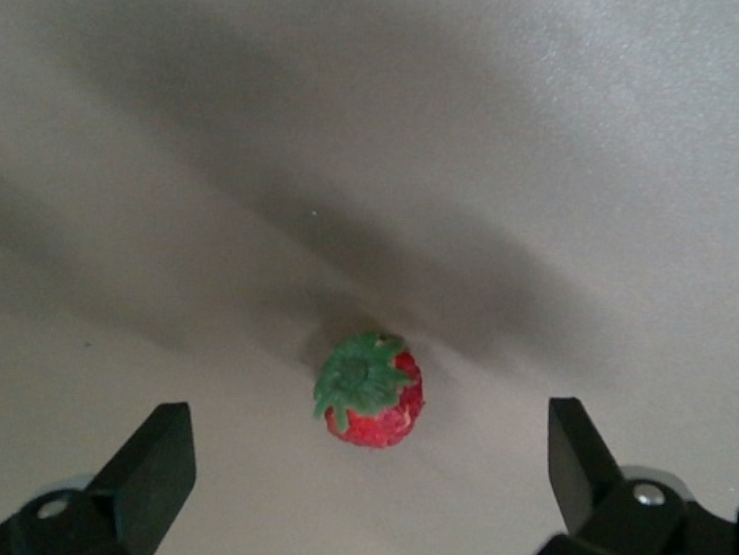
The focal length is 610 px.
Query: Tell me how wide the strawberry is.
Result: 1.2 inches
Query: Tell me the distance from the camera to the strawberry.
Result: 6.7 inches
